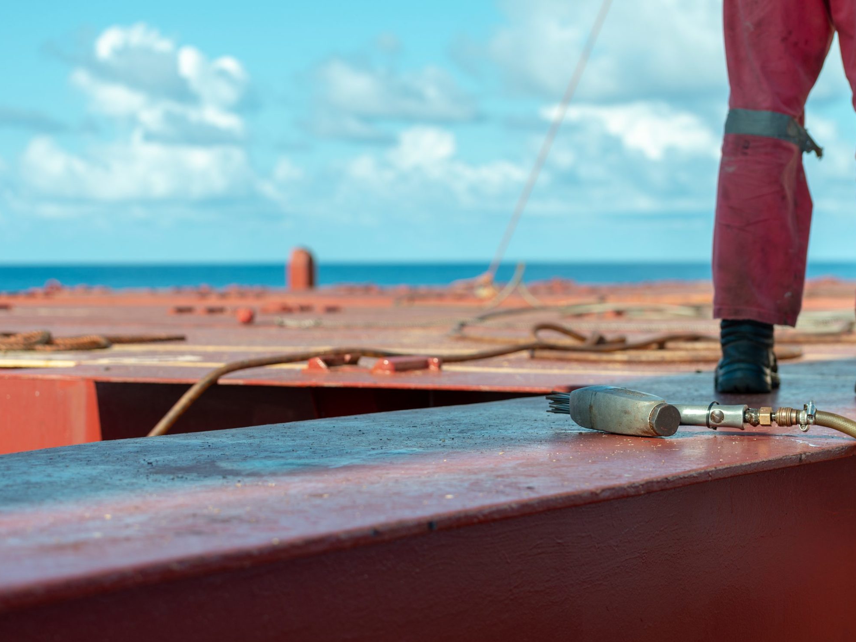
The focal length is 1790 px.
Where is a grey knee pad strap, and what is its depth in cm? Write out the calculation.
Position in the image: (770, 127)
Edge pixels: (727, 115), (822, 149)
Span in pixels = √((822 - 727)² + (149 - 115)²) = 101 px
Actual span ≈ 19.5 cm
Distance = focal length × actual span / span in pixels = 1790 × 19.5 / 101 = 345.6 cm
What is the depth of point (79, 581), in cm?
194.2
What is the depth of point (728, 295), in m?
3.471
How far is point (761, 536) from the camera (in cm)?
261.2
